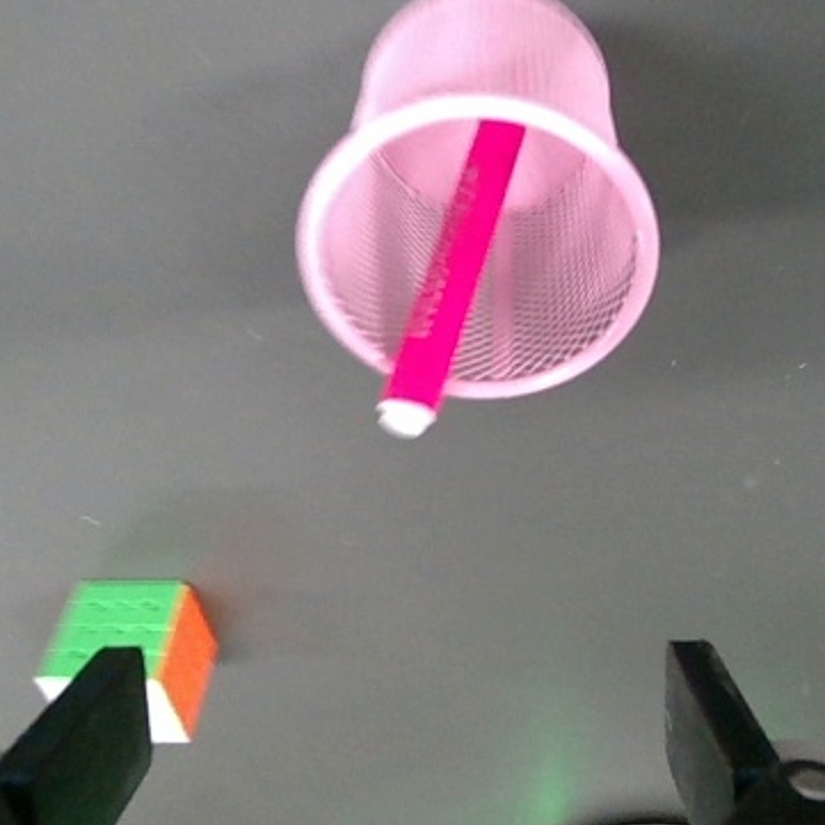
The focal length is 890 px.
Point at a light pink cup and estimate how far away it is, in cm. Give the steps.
Position in the image: (483, 49)
Edge pixels: (351, 132), (657, 271)
Size in the image = sqrt((657 - 351)^2 + (271 - 132)^2) = 336 px
Real size ≈ 8.2 cm
Depth = focal length * real size / size in the image = 890 * 8.2 / 336 = 21.7 cm
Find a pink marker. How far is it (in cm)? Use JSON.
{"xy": [410, 401], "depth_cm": 22.6}
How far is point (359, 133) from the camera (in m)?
0.197
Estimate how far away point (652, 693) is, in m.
0.521
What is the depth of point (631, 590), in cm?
45.9
